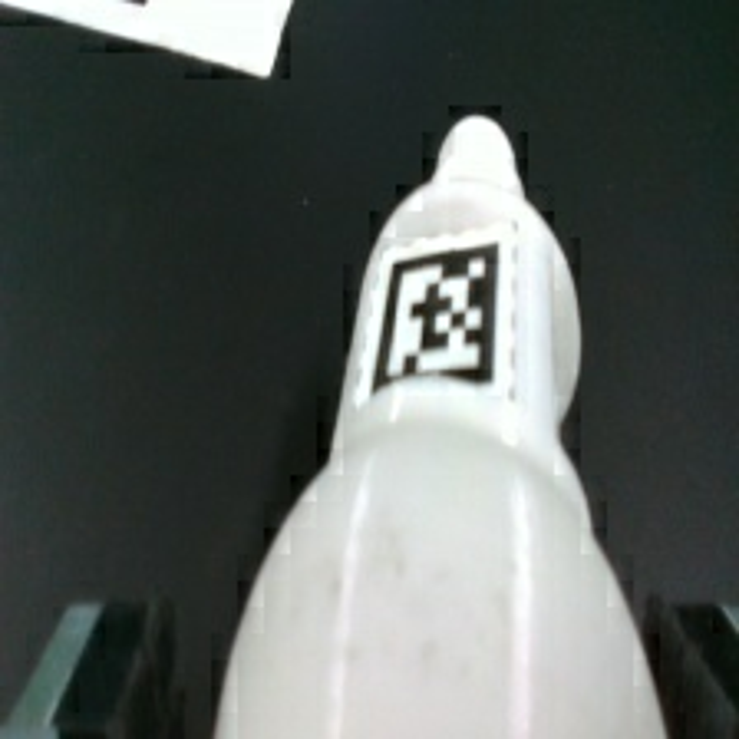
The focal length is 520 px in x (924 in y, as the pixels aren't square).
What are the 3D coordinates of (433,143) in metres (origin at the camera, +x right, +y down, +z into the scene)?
(0.019, -0.039, 0.165)

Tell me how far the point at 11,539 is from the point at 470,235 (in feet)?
0.348

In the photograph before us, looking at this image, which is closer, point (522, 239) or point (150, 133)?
point (522, 239)

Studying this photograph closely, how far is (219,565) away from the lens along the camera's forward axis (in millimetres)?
114

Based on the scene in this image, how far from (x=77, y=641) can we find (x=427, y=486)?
0.051m

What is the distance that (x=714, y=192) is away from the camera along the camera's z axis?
6.31 inches

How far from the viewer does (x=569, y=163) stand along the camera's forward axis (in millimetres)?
163

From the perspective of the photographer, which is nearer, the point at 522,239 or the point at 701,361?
the point at 522,239

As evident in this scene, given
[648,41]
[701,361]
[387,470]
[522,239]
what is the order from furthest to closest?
[648,41]
[701,361]
[522,239]
[387,470]

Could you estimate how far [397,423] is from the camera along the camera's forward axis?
7.3cm

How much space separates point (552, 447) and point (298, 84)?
0.124 metres

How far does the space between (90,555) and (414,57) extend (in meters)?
0.130

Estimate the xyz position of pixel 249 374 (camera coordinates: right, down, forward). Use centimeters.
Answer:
(-3.2, 0.2, 13.2)

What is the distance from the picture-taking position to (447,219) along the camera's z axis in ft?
0.325

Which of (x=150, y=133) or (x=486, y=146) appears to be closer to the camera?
(x=486, y=146)

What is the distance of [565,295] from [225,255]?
0.298 feet

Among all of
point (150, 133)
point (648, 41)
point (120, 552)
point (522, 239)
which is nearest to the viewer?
point (522, 239)

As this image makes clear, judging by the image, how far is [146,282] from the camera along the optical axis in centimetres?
14.2

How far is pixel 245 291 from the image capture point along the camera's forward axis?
0.465 feet

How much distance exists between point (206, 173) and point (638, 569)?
131 mm

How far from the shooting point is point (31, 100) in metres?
0.167

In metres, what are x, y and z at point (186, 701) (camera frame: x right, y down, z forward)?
(-0.038, 0.038, 0.105)

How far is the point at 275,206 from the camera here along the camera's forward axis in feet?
0.502
